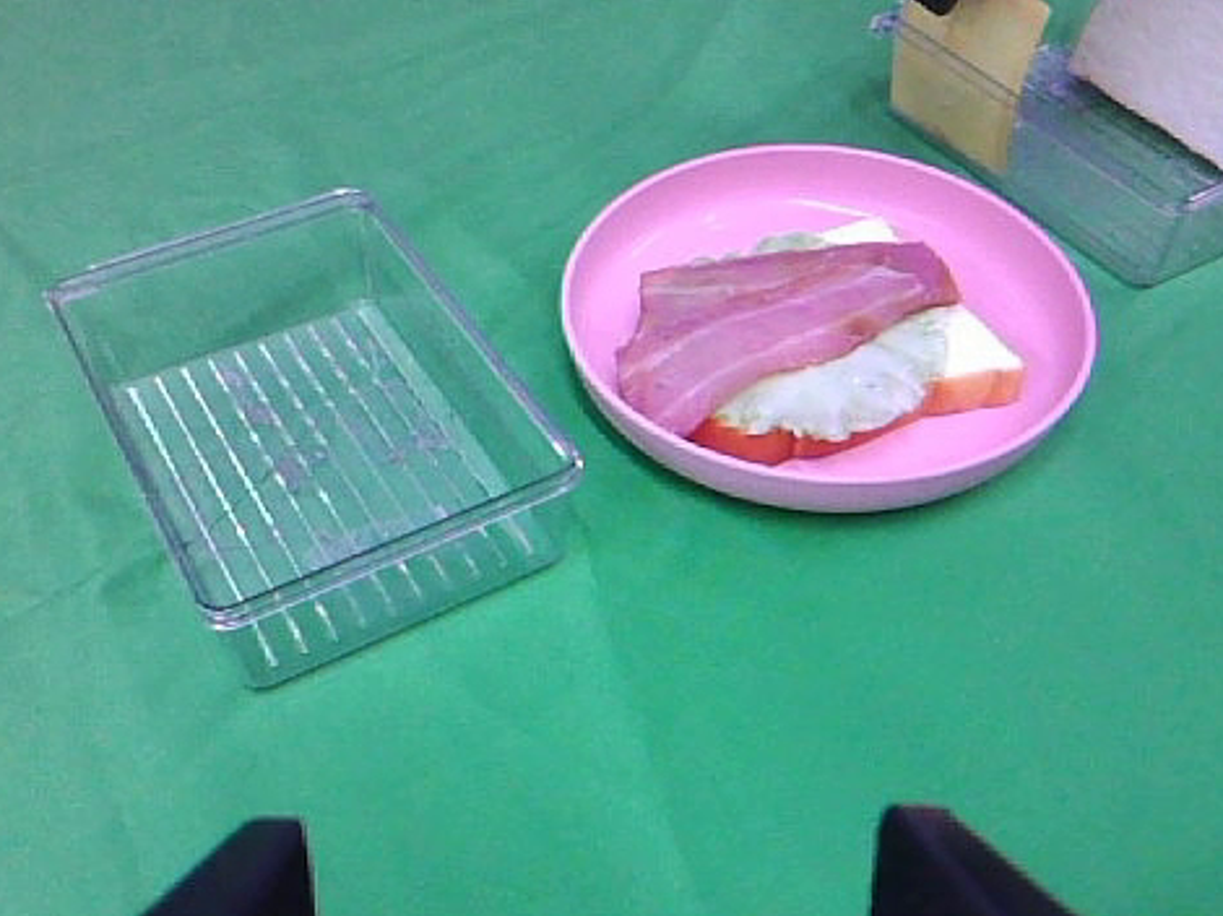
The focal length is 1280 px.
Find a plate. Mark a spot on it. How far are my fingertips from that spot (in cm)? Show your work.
Where the fingertips would meet: pixel (584, 902), depth: about 12.1 cm
Plate: pixel (732, 199), depth: about 57.7 cm
Forward = object depth - fingertip depth = 57.7 - 12.1 = 45.6 cm
Right of the fingertips: about 6.6 cm
Down from the fingertips: about -19.6 cm
Total distance = sqrt(forward^2 + right^2 + down^2) = sqrt(45.6^2 + 6.6^2 + (-19.6)^2) = 50.1 cm
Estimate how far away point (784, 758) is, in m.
0.41
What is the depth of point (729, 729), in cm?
41.9
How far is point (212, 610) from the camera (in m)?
0.39
